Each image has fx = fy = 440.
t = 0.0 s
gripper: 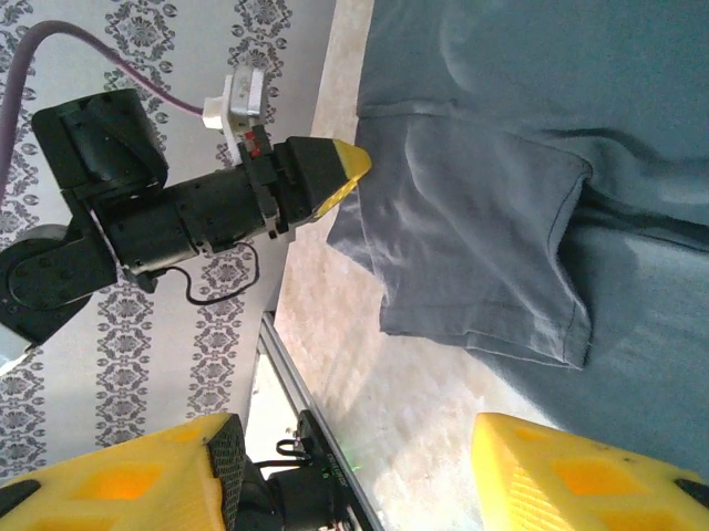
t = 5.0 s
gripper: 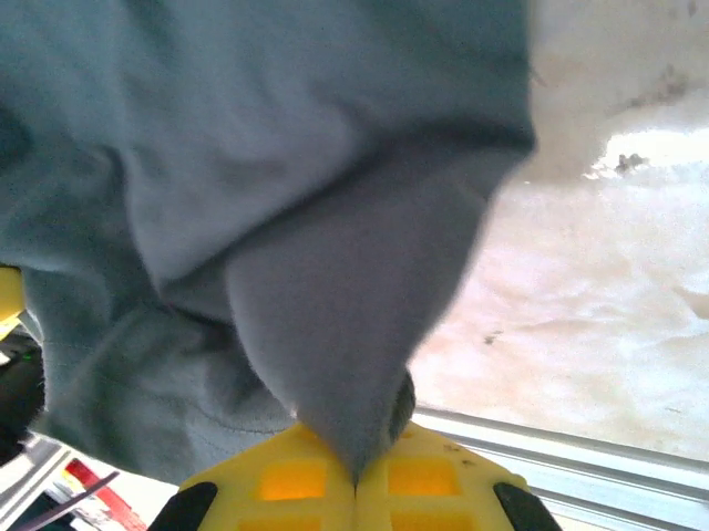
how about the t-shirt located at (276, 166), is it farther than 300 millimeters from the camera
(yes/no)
No
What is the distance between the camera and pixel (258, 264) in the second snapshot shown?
Approximately 130 millimeters.
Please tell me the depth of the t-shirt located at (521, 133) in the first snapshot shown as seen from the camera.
250 millimeters, roughly.
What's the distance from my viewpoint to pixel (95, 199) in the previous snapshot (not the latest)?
Somewhere near 284 millimeters.
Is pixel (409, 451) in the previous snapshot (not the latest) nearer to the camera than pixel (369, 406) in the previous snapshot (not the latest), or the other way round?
Pixel (409, 451) in the previous snapshot (not the latest) is nearer.
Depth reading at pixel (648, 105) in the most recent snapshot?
It's 93 millimeters away.
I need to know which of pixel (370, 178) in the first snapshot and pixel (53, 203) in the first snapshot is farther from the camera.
Pixel (53, 203) in the first snapshot is more distant.
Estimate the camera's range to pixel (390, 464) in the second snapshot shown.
Looks like 69 millimeters.
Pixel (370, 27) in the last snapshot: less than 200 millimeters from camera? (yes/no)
Yes
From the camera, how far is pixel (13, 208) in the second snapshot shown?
About 161 millimeters.
